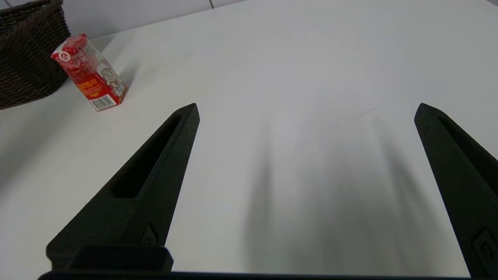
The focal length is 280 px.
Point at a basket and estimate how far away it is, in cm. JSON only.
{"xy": [26, 49], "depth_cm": 38.2}
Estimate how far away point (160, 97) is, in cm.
37.2
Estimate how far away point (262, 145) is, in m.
0.274
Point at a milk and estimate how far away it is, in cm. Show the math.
Position in the image: (89, 73)
Edges: (76, 86), (106, 60)
Span in pixels = sqrt((106 - 76)^2 + (86 - 60)^2) = 40 px
Real span: about 4.8 cm
Distance = focal length * real span / span in pixels = 280 * 4.8 / 40 = 33.6 cm
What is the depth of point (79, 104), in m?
0.400
